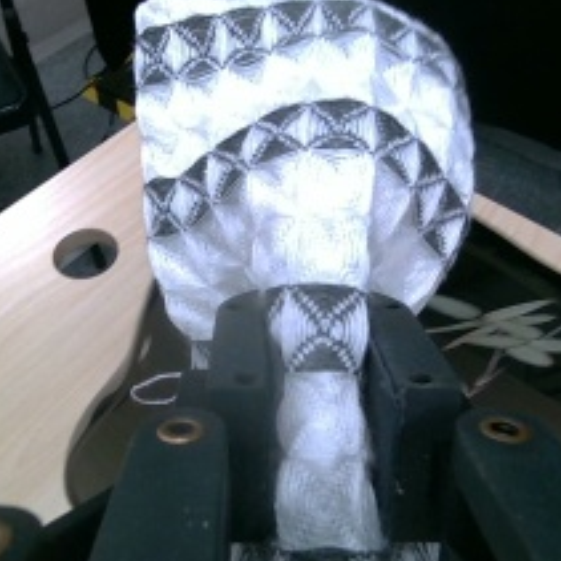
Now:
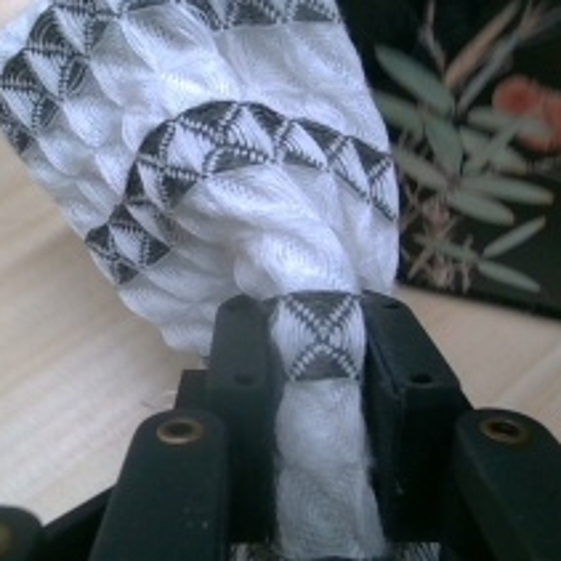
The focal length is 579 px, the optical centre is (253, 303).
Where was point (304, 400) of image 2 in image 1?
moved
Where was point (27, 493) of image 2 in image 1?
out of view
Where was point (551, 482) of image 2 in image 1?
on the gripper
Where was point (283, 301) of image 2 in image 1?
moved
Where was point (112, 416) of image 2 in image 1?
out of view
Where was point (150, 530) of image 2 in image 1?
on the gripper
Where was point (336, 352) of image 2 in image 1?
moved
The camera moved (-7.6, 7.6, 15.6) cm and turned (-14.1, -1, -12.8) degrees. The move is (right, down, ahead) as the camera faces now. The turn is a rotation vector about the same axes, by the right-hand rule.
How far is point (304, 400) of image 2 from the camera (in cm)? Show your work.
Same point in image 1: it moved, so can't triangulate
Depth ~ 8.1 cm
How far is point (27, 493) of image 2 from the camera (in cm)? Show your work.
Same point in image 1: out of view, so can't triangulate
Depth ~ 15.0 cm
